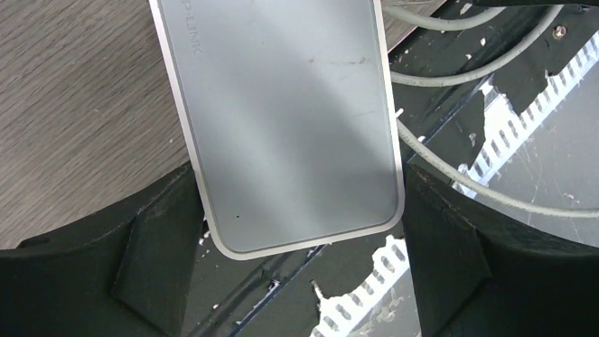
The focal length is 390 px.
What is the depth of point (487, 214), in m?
0.091
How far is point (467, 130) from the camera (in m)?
0.283
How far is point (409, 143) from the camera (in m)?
0.233
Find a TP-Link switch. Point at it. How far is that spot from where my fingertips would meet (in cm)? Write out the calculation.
Where the fingertips would meet: pixel (301, 169), depth ≈ 14.9 cm
TP-Link switch: pixel (277, 84), depth ≈ 12.3 cm
Ahead = object depth - fingertip depth = 12.3 - 14.9 = -2.6 cm
Right of the fingertips ≈ -0.7 cm
Down from the fingertips ≈ -3.0 cm
Straight-line distance = sqrt(ahead^2 + right^2 + down^2) = sqrt((-2.6)^2 + (-0.7)^2 + (-3.0)^2) = 4.0 cm
